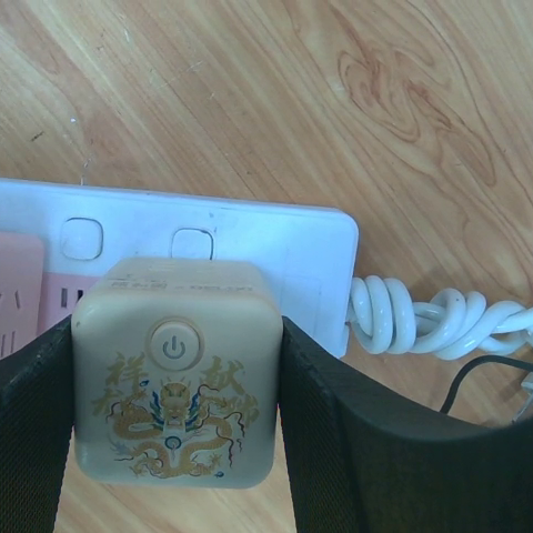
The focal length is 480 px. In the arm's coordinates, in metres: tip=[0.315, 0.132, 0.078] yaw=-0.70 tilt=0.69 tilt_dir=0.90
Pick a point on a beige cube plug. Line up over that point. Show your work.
Beige cube plug: pixel (178, 317)
Going straight down, the gripper lands at: (180, 326)
Gap right in the image ≈ 0.001 m
Gap up in the image ≈ 0.011 m
Image right, in the arm's axes = (cos(yaw), sin(yaw)) = (cos(-0.70), sin(-0.70)) = (0.765, -0.644)
Image up, in the arm's axes = (-sin(yaw), cos(yaw)) = (0.644, 0.765)
Move = gap right × image right + gap up × image up = 0.001 × (0.765, -0.644) + 0.011 × (0.644, 0.765) = (0.008, 0.008) m
Goal = tip + move = (0.315, 0.132) + (0.008, 0.008) = (0.323, 0.140) m
Distance to move = √(0.008² + 0.008²) = 0.011 m
Already lined up (within 0.02 m)? 0.011 < 0.02, so yes
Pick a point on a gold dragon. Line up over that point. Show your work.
Gold dragon: pixel (188, 419)
Going straight down, the gripper lands at: (180, 326)
Gap right in the image ≈ 0.004 m
Gap up in the image ≈ -0.016 m
Image right, in the arm's axes = (cos(yaw), sin(yaw)) = (cos(-0.70), sin(-0.70)) = (0.765, -0.644)
Image up, in the arm's axes = (-sin(yaw), cos(yaw)) = (0.644, 0.765)
Move = gap right × image right + gap up × image up = 0.004 × (0.765, -0.644) + (-0.016) × (0.644, 0.765) = (-0.007, -0.015) m
Goal = tip + move = (0.315, 0.132) + (-0.007, -0.015) = (0.308, 0.117) m
Distance to move = √((-0.007)² + (-0.015)²) = 0.017 m
Already lined up (within 0.02 m)? 0.017 < 0.02, so yes
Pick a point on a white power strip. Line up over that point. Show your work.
White power strip: pixel (100, 227)
Going straight down, the gripper lands at: (180, 326)
Gap right in the image ≈ -0.032 m
Gap up in the image ≈ 0.027 m
Image right, in the arm's axes = (cos(yaw), sin(yaw)) = (cos(-0.70), sin(-0.70)) = (0.765, -0.644)
Image up, in the arm's axes = (-sin(yaw), cos(yaw)) = (0.644, 0.765)
Move = gap right × image right + gap up × image up = -0.032 × (0.765, -0.644) + 0.027 × (0.644, 0.765) = (-0.007, 0.041) m
Goal = tip + move = (0.315, 0.132) + (-0.007, 0.041) = (0.308, 0.173) m
Distance to move = √((-0.007)² + 0.041²) = 0.042 m
Already lined up (within 0.02 m)? 0.042 ≥ 0.02, so no
